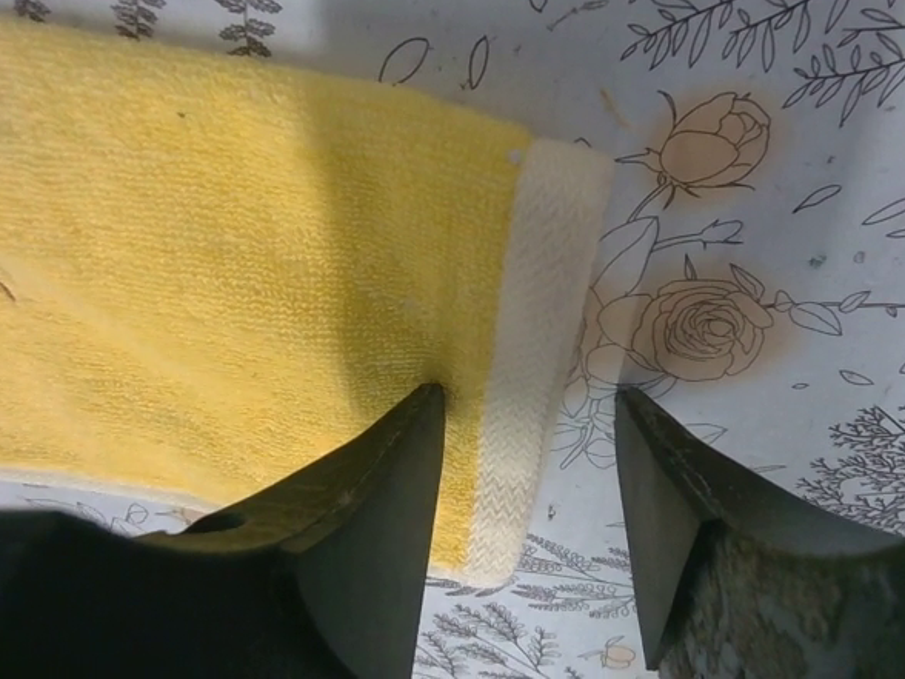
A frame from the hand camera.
Input: From fingertips to the pale yellow towel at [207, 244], what's the distance (mm)?
Output: 74 millimeters
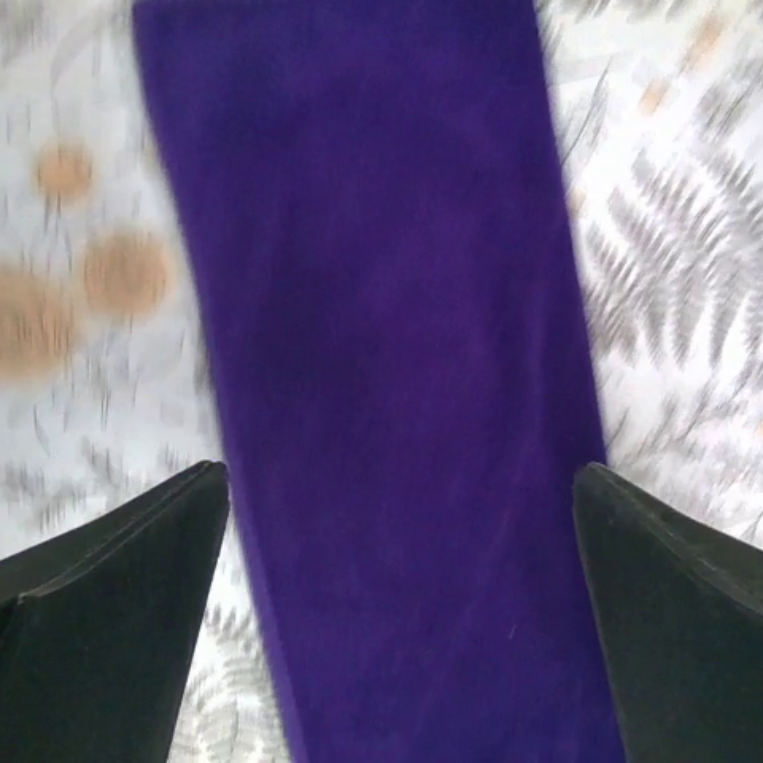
Input: From fingertips to the purple cloth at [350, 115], what's the distance (mm)?
Output: 157 millimeters
